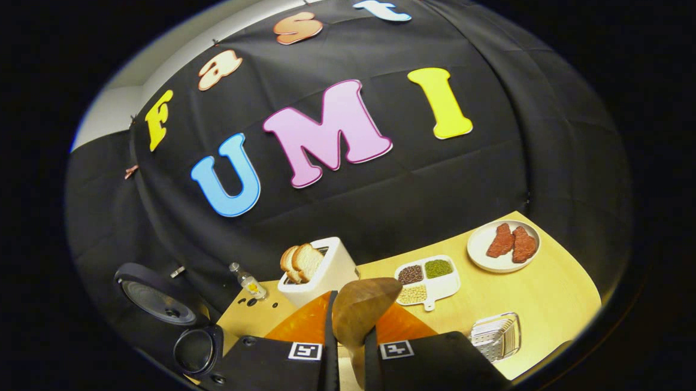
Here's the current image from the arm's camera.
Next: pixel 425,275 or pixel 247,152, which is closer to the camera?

pixel 425,275

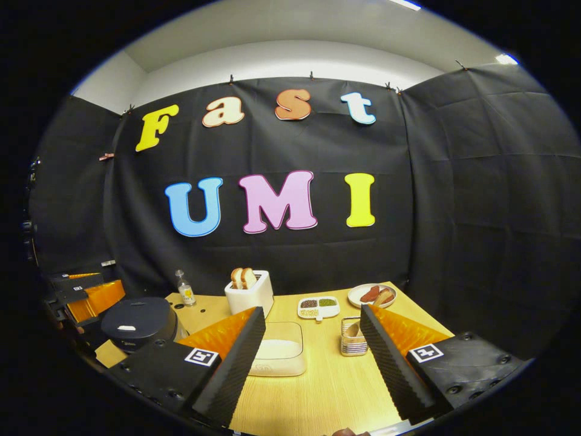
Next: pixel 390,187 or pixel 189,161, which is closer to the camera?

pixel 189,161

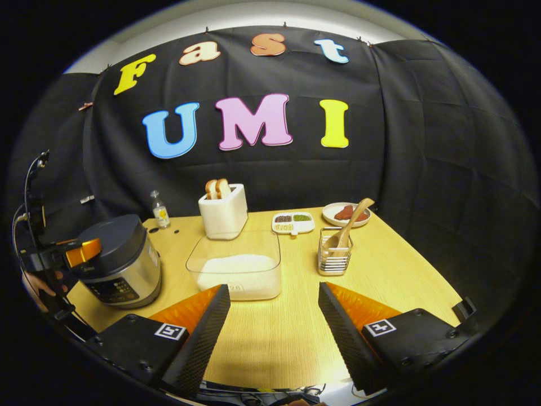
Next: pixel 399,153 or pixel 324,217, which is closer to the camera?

pixel 324,217

